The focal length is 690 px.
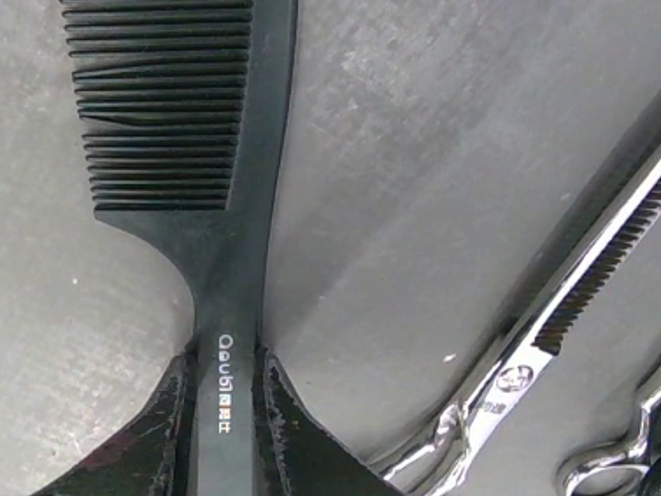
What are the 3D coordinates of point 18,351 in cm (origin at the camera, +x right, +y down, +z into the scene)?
(-6.6, 2.2, 13.9)

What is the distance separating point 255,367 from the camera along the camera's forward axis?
138mm

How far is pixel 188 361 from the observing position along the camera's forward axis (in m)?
0.134

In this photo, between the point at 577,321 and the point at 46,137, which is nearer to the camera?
the point at 46,137

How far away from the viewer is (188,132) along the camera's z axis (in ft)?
0.381

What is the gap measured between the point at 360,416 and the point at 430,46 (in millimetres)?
88

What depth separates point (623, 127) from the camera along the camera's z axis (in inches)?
5.08

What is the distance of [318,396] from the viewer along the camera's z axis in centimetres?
15.8

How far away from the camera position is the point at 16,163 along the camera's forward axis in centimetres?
11.5

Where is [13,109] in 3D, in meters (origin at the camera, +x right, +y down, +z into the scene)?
(-0.053, -0.023, 0.110)

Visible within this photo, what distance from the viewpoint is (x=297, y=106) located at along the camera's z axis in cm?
11.8

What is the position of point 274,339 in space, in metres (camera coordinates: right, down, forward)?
(-0.012, 0.020, 0.147)

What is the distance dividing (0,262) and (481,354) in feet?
0.340

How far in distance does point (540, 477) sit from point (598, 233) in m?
0.082

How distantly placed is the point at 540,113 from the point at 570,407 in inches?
3.14

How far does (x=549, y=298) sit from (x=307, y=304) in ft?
0.158

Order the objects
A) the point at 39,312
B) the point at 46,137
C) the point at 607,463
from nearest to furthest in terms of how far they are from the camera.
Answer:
1. the point at 46,137
2. the point at 39,312
3. the point at 607,463

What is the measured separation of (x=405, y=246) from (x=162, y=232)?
0.156ft

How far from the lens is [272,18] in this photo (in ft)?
0.355

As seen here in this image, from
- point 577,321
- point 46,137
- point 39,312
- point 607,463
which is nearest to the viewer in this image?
point 46,137

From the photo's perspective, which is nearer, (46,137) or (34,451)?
(46,137)

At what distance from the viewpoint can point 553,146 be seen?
129mm

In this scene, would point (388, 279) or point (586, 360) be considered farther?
point (586, 360)
